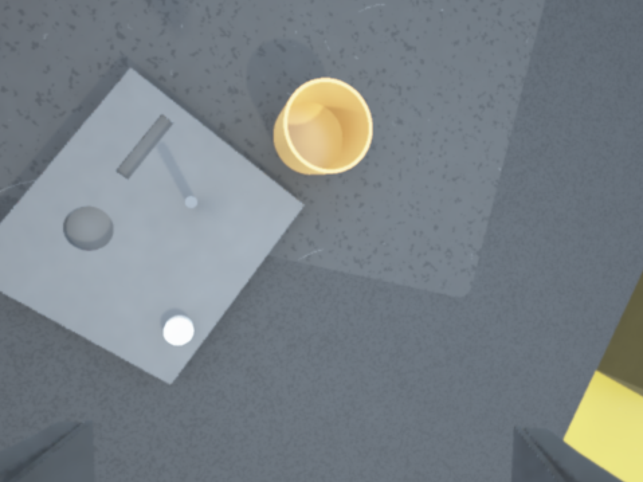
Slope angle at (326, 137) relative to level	0°
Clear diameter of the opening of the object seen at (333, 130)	2 in
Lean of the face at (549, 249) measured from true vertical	90°
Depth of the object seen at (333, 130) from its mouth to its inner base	2 in
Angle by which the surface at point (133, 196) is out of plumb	90°
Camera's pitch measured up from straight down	16°
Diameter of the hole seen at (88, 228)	1 in
